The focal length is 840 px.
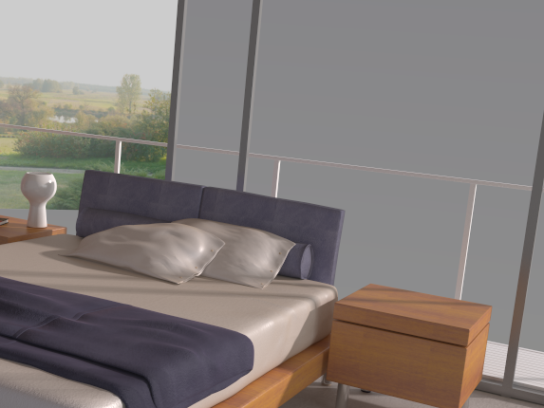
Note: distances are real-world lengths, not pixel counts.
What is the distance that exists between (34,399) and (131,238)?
6.30ft

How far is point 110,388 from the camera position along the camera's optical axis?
8.45 feet

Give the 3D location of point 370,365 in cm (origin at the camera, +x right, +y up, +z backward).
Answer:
(46, -76, -397)

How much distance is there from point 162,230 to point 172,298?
68cm

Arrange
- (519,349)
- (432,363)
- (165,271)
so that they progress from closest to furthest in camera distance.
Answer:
(432,363) → (165,271) → (519,349)

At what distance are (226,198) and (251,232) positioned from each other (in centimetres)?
39

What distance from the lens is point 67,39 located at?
23.5 m

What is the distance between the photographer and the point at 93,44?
23867 millimetres

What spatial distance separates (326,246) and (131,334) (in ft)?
5.51

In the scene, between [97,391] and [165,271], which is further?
[165,271]

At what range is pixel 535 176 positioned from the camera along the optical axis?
4501 millimetres

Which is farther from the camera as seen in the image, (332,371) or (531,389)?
(531,389)

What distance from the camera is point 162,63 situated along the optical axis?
24886 mm

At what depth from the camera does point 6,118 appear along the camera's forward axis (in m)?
23.1

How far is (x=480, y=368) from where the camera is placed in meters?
4.25

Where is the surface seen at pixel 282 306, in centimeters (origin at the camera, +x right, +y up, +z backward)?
(5, -47, -382)

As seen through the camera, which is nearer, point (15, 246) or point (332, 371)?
point (332, 371)

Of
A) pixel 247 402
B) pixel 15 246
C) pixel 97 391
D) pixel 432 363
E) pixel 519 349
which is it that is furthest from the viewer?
pixel 519 349

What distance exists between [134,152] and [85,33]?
369cm

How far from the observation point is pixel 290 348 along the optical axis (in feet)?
12.6

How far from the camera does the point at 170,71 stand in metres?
25.0

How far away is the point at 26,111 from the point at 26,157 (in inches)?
50.6

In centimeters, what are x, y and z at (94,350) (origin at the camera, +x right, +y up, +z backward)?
(-61, -50, -284)
